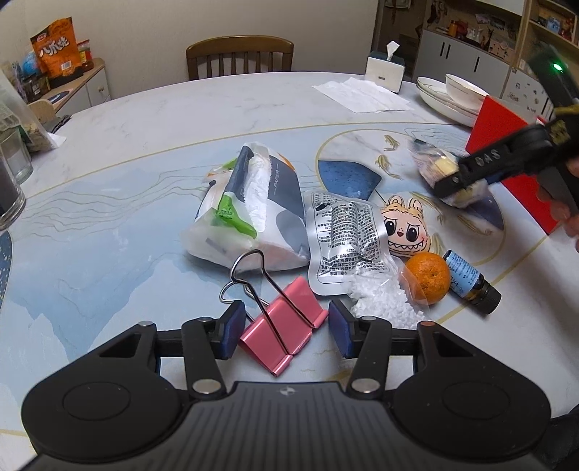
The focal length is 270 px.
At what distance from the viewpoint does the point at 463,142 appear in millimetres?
395

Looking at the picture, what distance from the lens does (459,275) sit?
175 millimetres

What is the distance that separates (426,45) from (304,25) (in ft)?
5.755

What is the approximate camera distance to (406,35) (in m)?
2.012

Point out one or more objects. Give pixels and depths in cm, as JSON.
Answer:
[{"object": "small brown bottle", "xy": [470, 283], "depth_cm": 17.0}, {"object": "pink binder clip", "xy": [280, 332], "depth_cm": 13.8}, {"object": "desk", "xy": [119, 174], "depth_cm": 26.7}]

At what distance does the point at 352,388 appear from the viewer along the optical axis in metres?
0.060

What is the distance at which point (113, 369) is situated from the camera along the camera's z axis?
58 mm

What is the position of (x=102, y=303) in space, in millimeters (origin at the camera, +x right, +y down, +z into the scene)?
(-138, 46, 165)

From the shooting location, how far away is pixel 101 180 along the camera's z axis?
25.9 cm

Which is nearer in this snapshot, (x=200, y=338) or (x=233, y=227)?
(x=200, y=338)

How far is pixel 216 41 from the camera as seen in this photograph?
876 millimetres

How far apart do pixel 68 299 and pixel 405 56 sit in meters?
3.141

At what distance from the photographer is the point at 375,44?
240.0cm

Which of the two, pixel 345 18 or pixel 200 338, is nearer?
pixel 200 338

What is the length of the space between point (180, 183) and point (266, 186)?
120 mm

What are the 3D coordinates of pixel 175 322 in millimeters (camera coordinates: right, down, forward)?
(-74, 53, 164)

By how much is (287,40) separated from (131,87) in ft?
2.311

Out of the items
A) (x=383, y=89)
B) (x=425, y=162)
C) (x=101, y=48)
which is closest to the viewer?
(x=425, y=162)
